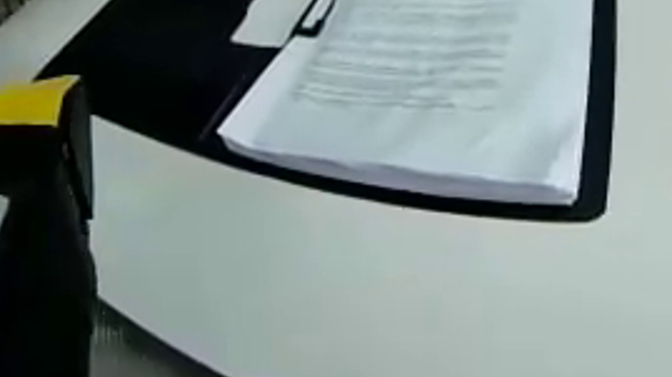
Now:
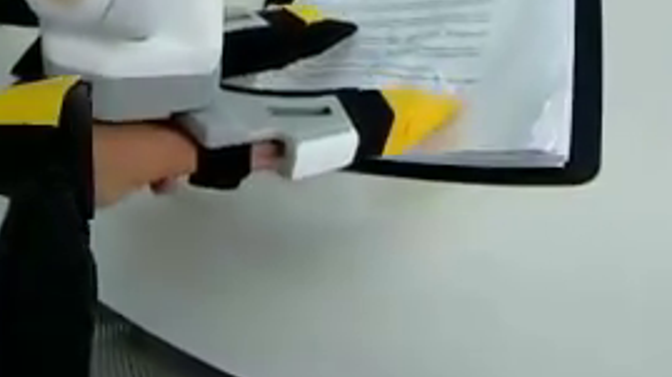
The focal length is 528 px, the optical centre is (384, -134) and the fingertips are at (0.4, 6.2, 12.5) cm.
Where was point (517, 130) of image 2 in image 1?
[531, 165]
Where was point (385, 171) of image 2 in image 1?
[399, 200]
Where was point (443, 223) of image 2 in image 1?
[452, 251]
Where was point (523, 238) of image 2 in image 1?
[529, 267]
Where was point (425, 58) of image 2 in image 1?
[444, 90]
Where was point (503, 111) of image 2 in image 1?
[517, 145]
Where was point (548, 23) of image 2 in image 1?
[564, 64]
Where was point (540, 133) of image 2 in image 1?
[553, 172]
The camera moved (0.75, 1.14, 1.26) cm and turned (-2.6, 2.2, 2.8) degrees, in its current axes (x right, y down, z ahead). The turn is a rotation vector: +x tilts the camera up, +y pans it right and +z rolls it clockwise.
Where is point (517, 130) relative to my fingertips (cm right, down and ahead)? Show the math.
In image 1: (531, 165)
Lens distortion: too large to triangulate
Depth ~ 21.7 cm
Right of the camera ~ 6.2 cm
Down from the camera ~ 12.2 cm
Offset = (right, down, depth) - fingertips = (6.2, 12.2, 21.7) - (0.4, 6.2, 12.5) = (5.8, 6.0, 9.2) cm
If I closed now, would that point be between the fingertips? no
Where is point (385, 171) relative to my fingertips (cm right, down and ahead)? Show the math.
In image 1: (399, 200)
Lens distortion: too large to triangulate
Depth ~ 23.3 cm
Right of the camera ~ 0.1 cm
Down from the camera ~ 15.2 cm
Offset = (right, down, depth) - fingertips = (0.1, 15.2, 23.3) - (0.4, 6.2, 12.5) = (-0.3, 9.0, 10.8) cm
If I closed now, would that point be between the fingertips? no
